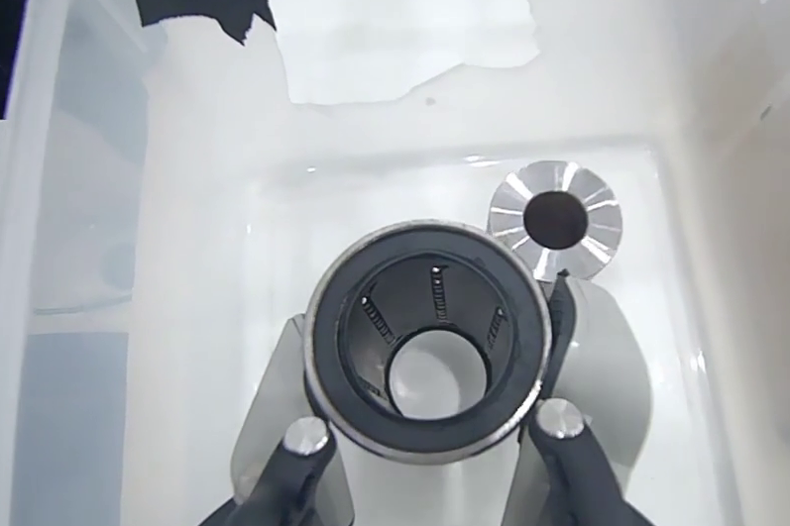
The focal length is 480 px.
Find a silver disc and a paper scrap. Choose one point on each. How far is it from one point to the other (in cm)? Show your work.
Silver disc: at (556, 219), depth: about 13.6 cm
Paper scrap: at (399, 19), depth: about 13.0 cm
Gap across the image: about 7.1 cm
Depth gap = 13.6 - 13.0 = 0.6 cm
Total distance = sqrt(gap across the image^2 + depth gap^2) = sqrt(7.1^2 + 0.6^2) = 7.1 cm
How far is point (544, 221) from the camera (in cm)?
13.6
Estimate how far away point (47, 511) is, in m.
0.09
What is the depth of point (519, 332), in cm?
10.3
